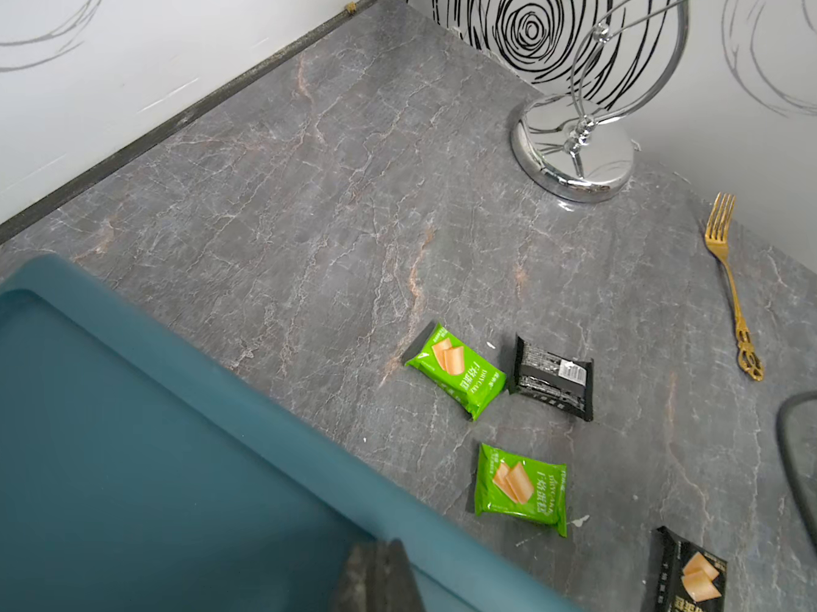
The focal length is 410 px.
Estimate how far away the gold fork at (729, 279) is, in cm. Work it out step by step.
Real span ≈ 19.6 cm
Opposite edges: (716, 197), (745, 371)
Apparent span = √((745 − 716)² + (371 − 197)²) = 176 px
Distance = focal length × real span / apparent span = 410 × 19.6 / 176 = 45.7 cm
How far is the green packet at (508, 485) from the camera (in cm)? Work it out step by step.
Real span ≈ 7.1 cm
Opposite edges: (477, 477), (565, 500)
Apparent span = √((565 − 477)² + (500 − 477)²) = 91 px
Distance = focal length × real span / apparent span = 410 × 7.1 / 91 = 32.0 cm
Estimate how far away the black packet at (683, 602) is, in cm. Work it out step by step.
Real span ≈ 4.8 cm
Opposite edges: (656, 598), (722, 609)
Apparent span = √((722 − 656)² + (609 − 598)²) = 67 px
Distance = focal length × real span / apparent span = 410 × 4.8 / 67 = 29.4 cm
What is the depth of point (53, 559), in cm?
9.5
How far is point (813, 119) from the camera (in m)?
0.442
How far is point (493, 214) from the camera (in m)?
0.445
